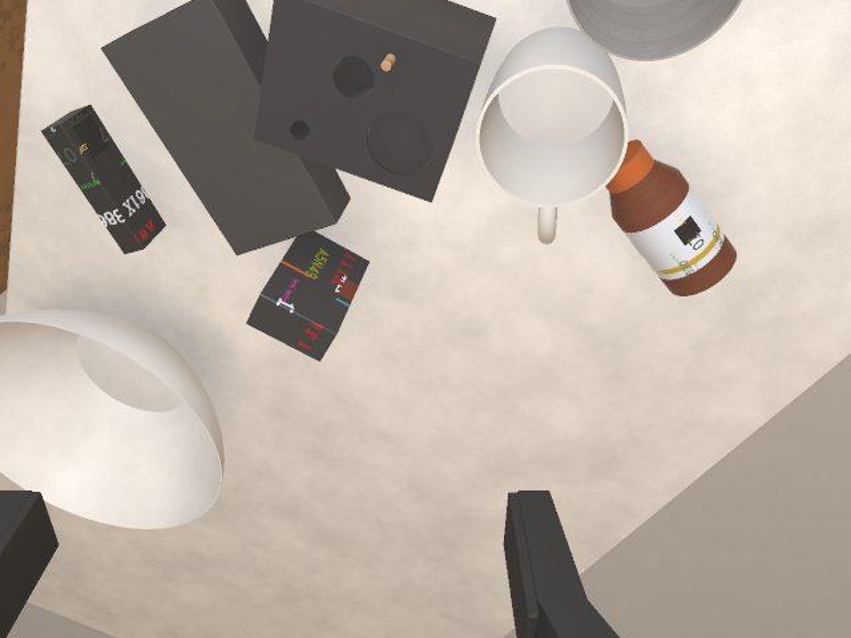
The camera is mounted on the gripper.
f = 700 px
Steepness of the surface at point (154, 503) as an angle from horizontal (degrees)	62
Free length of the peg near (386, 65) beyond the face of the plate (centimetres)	1.0
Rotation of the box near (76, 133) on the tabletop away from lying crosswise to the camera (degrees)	70
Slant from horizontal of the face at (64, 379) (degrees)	44
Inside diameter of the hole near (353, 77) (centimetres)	2.1
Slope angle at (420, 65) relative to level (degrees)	0
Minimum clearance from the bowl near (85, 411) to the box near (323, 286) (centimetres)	9.2
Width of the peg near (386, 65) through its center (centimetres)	0.5
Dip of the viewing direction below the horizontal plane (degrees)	51
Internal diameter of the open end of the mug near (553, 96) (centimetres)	7.0
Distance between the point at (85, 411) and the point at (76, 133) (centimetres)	28.8
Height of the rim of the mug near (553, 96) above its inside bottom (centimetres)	6.9
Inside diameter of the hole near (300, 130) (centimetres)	1.1
